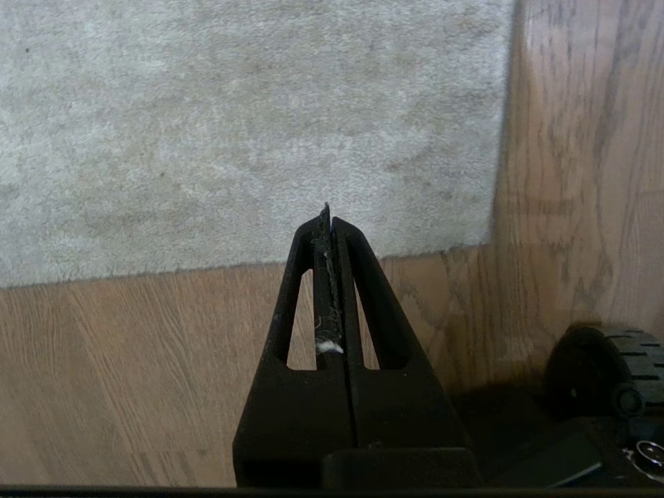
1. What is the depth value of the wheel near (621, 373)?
453 mm
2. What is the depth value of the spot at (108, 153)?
427 mm
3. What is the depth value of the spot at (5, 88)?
396 mm
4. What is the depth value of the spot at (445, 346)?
555 mm
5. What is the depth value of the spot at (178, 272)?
490 mm
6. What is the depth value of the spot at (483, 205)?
471 mm
